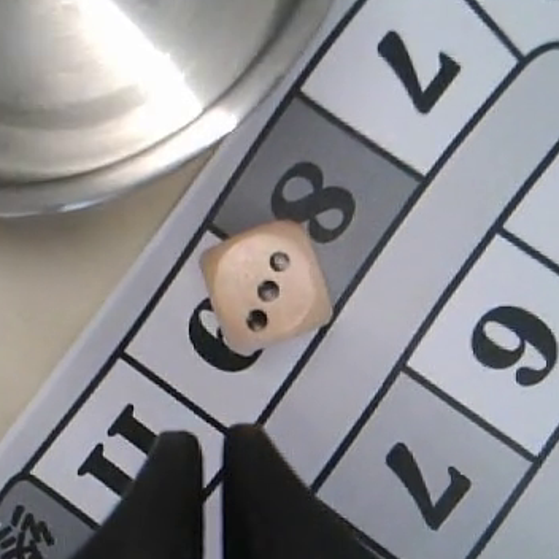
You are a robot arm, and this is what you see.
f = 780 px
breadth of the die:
2.9cm
